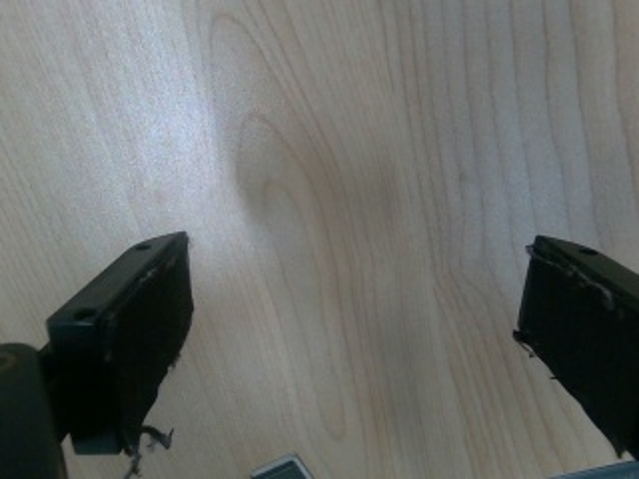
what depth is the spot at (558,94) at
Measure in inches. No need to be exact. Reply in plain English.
The depth is 5in.
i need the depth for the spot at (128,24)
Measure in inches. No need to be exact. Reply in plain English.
Depth: 5in.
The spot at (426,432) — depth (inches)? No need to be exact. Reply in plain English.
That's 7in.
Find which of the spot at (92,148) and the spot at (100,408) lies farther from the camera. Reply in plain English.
Looks like the spot at (92,148).
